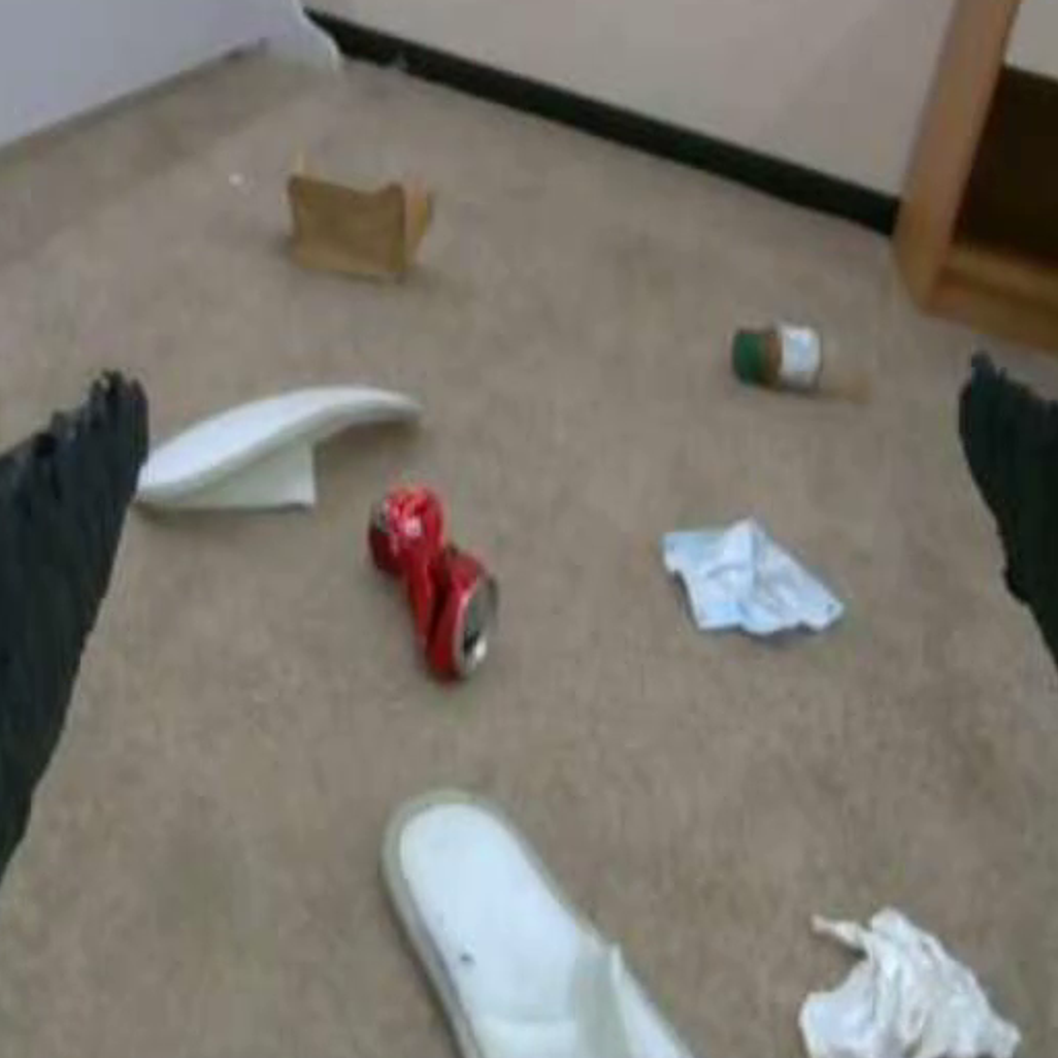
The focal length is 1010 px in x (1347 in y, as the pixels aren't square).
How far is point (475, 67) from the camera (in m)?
1.829
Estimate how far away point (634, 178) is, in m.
1.665
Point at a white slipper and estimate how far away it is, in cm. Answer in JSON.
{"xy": [535, 990], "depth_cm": 47.7}
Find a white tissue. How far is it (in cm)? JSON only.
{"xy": [741, 584], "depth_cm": 79.4}
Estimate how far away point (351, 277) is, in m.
1.130
